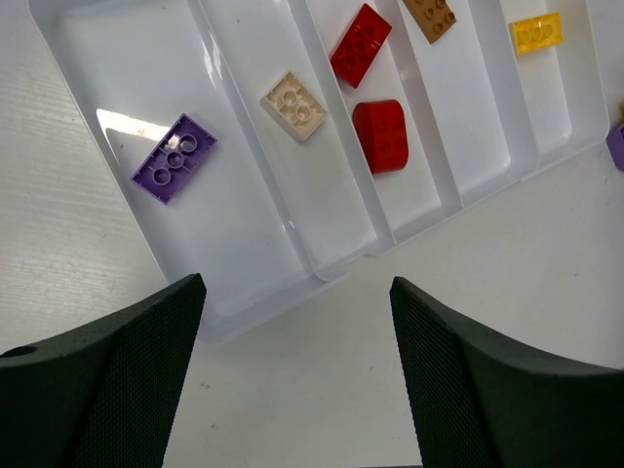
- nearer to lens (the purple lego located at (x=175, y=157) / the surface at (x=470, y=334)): the surface at (x=470, y=334)
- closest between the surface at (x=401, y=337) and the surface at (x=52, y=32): the surface at (x=401, y=337)
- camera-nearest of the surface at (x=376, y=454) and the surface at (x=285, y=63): the surface at (x=285, y=63)
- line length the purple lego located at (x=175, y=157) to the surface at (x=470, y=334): 258mm
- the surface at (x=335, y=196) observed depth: 352mm
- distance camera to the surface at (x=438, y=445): 96mm
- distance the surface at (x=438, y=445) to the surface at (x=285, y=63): 306mm
